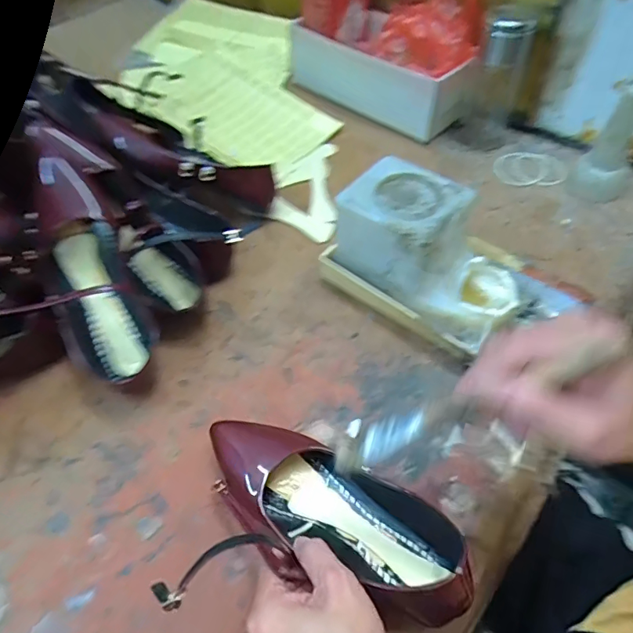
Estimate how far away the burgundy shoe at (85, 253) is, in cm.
47.5
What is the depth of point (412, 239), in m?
0.473
